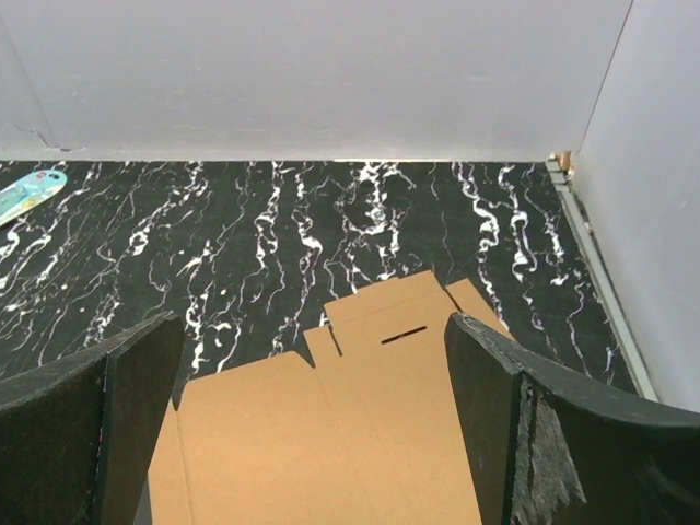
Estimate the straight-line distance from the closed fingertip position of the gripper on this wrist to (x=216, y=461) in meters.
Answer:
0.300

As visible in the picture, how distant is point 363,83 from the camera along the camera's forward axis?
64.0cm

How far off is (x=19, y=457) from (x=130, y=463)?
0.043 meters

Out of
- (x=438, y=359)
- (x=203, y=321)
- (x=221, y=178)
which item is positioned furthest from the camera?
(x=221, y=178)

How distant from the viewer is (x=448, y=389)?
0.436m

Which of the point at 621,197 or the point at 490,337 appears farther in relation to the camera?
the point at 621,197

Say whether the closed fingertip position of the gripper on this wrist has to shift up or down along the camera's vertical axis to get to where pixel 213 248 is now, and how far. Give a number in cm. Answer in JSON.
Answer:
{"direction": "up", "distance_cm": 3.6}

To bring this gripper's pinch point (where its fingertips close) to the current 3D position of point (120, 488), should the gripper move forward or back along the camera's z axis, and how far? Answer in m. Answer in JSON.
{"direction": "back", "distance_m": 0.045}

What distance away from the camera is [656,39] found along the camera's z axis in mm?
502

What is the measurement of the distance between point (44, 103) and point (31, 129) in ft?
0.195

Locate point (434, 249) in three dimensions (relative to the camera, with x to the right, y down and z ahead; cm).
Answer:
(10.0, -1.5, 56.4)

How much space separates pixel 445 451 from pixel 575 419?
35.3cm

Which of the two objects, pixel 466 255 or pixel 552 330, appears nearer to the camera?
pixel 552 330

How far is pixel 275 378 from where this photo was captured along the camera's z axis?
446 millimetres

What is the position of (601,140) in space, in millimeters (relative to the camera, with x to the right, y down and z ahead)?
(324, -158, 620)

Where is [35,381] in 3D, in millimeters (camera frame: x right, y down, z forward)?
(-59, 22, 86)

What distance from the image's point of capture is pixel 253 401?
429 millimetres

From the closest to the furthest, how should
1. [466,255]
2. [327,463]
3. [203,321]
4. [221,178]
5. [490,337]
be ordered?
[490,337]
[327,463]
[203,321]
[466,255]
[221,178]

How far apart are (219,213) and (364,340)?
0.906 feet

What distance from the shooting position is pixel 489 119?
0.667 m

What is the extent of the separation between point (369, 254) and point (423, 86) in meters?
0.251

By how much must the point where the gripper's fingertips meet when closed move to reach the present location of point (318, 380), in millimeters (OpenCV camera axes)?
(-17, 91, 296)

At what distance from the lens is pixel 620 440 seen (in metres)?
0.061

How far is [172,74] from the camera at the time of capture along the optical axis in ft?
2.115

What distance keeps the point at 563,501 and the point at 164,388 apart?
103 mm

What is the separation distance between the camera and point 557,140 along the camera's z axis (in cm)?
68.2

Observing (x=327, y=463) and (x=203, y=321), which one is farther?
(x=203, y=321)
